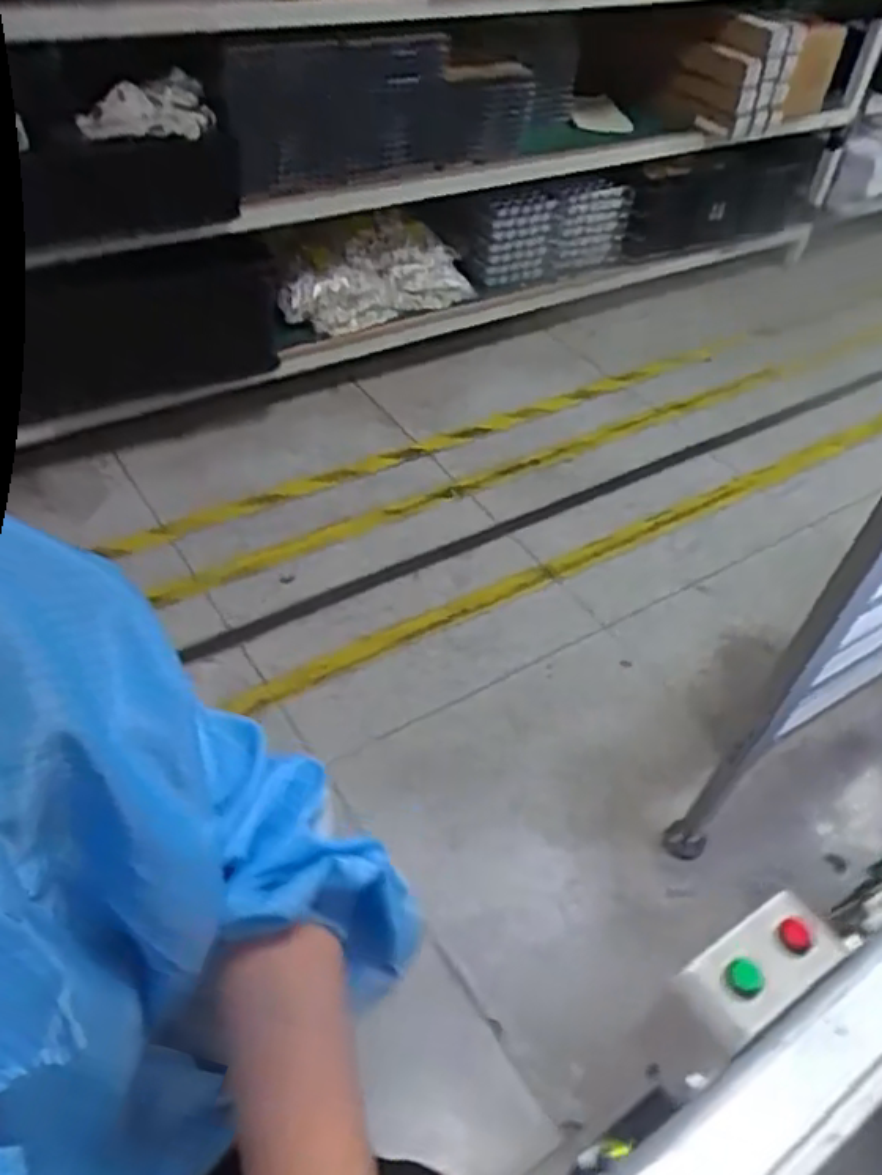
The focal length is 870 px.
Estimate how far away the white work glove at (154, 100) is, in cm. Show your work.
Opposite edges: (75, 120), (216, 118)
Actual span ≈ 23.8 cm
Span in the image = √((216 - 75)² + (120 - 118)²) = 141 px
Depth = focal length × actual span / span in the image = 870 × 23.8 / 141 = 146.9 cm
